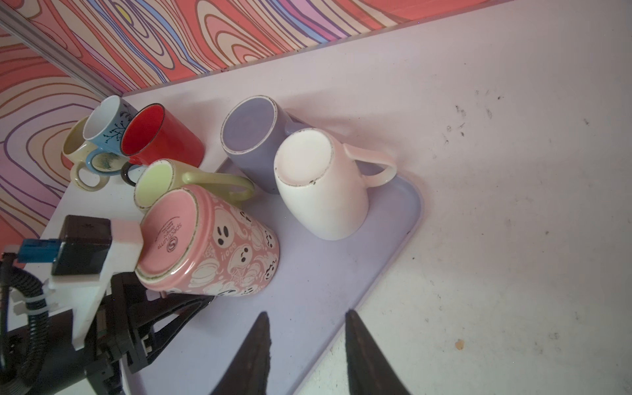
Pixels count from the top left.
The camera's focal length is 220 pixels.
side-to-side offset of the lilac tray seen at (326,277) from fingertips
3 cm right.
For alignment with the red mug, is a rightward move of the end effector required? True or false?
False.
What is the remaining forward travel for the fingers to reach the red mug?
25 cm.
How much further along its pointing direction must the tool tip go to reach the level of the lilac tray?
11 cm.
